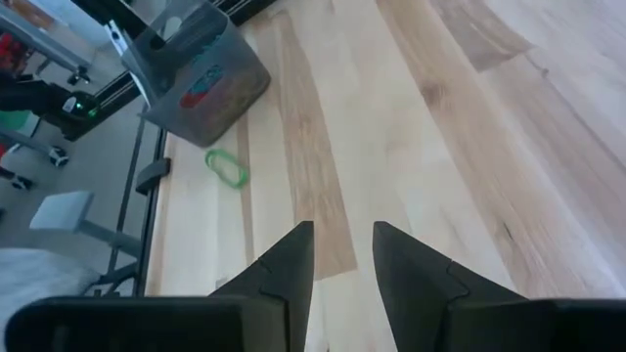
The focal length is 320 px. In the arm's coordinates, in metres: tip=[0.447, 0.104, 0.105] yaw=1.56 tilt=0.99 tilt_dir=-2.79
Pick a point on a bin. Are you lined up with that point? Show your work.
Bin: pixel (199, 77)
Going straight down, the gripper lands at: (420, 291)
Error right in the picture: about -0.166 m
Error up in the picture: about 0.208 m
Picture right, in the arm's axes = (cos(yaw), sin(yaw)) = (cos(1.56), sin(1.56)) = (0.011, 1.000)
Picture up, in the arm's axes = (-sin(yaw), cos(yaw)) = (-1.000, 0.011)
Move = error right * picture right + error up * picture up = -0.166 * (0.011, 1.000) + 0.208 * (-1.000, 0.011) = (-0.210, -0.164) m
Goal = tip + move = (0.447, 0.104) + (-0.210, -0.164) = (0.237, -0.060) m
Length of the move = sqrt((-0.210)^2 + (-0.164)^2) = 0.266 m
Lined up (within 0.02 m)? 0.266 >= 0.02, so no
